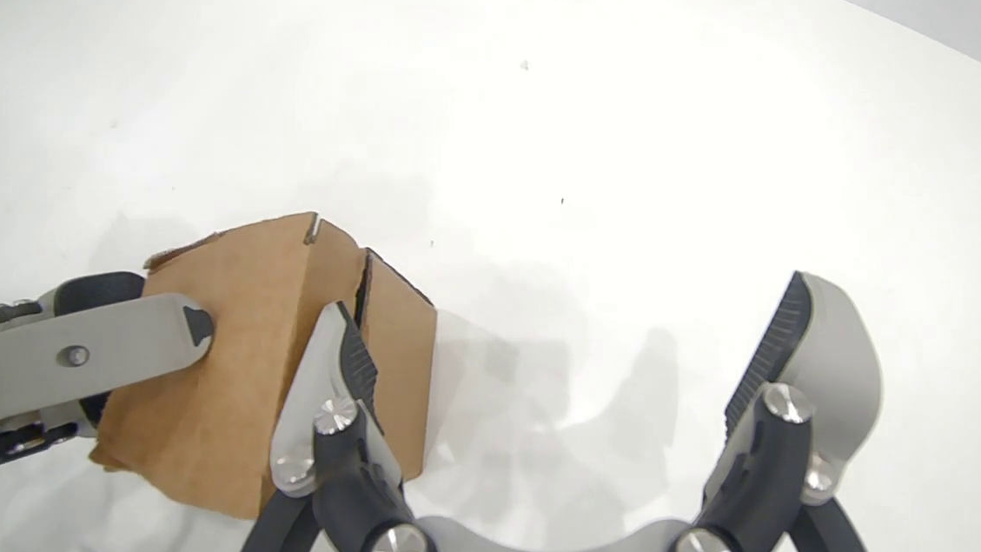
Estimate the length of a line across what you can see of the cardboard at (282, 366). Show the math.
True span ≈ 8.3 cm
Opposite edges: (240, 516), (325, 221)
Span in pixels = √((325 - 240)² + (516 - 221)²) = 307 px
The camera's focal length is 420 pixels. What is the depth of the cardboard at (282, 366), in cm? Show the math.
Depth = focal length · true span / span in pixels = 420 · 8.3 / 307 = 11.4 cm
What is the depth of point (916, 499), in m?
0.191
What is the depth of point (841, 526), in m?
0.076
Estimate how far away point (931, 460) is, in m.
0.197
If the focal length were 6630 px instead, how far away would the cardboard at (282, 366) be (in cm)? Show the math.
Depth = focal length · true span / span in pixels = 6630 · 8.3 / 307 = 179.2 cm
